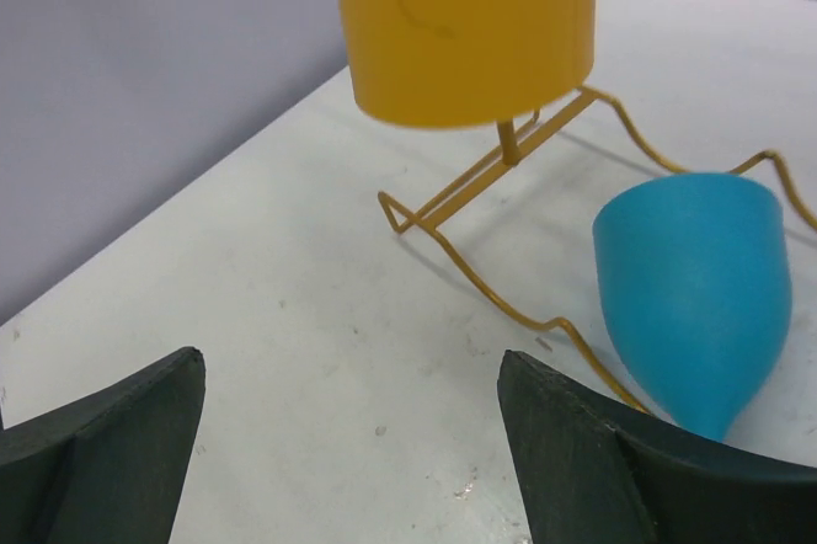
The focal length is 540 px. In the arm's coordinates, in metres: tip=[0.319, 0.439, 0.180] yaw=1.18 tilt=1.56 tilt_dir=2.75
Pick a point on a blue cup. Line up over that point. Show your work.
Blue cup: at (689, 236)
Spot straight below the gripper: (465, 527)
Error right in the picture ≈ 0.129 m
Error up in the picture ≈ 0.089 m
Picture right, in the arm's axes = (cos(yaw), sin(yaw)) = (cos(1.18), sin(1.18)) = (0.381, 0.925)
Picture up, in the arm's axes = (-sin(yaw), cos(yaw)) = (-0.925, 0.381)
Move = error right * picture right + error up * picture up = 0.129 * (0.381, 0.925) + 0.089 * (-0.925, 0.381) = (-0.033, 0.153) m
New position = tip + move = (0.319, 0.439) + (-0.033, 0.153) = (0.286, 0.592) m
Distance to move = sqrt((-0.033)^2 + 0.153^2) = 0.157 m
Lined up already (within 0.02 m)? 0.157 >= 0.02, so no
